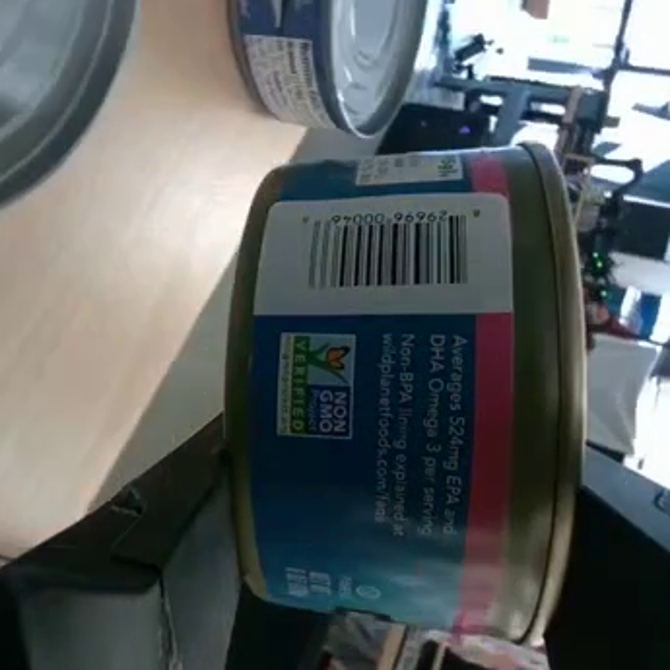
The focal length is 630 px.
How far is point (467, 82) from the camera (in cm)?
355.9
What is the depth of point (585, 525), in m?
0.076
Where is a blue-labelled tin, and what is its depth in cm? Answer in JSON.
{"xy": [408, 385], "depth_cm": 7.6}
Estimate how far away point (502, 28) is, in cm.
377.4
